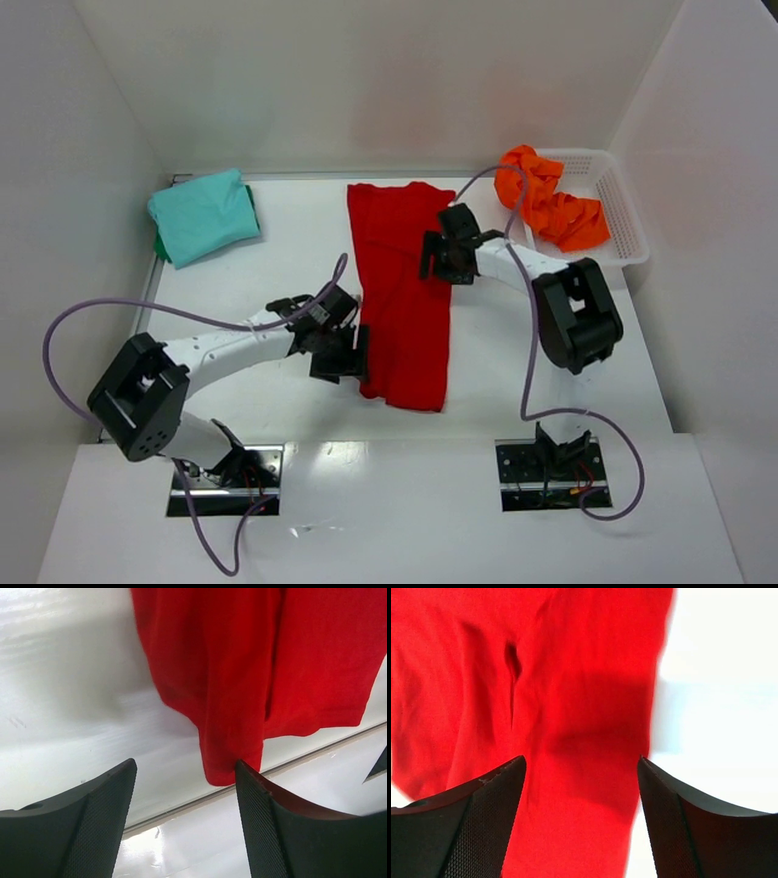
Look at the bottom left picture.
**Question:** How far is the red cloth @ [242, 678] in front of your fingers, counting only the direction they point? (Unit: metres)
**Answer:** 0.028

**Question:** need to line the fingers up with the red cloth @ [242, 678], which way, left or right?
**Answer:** right

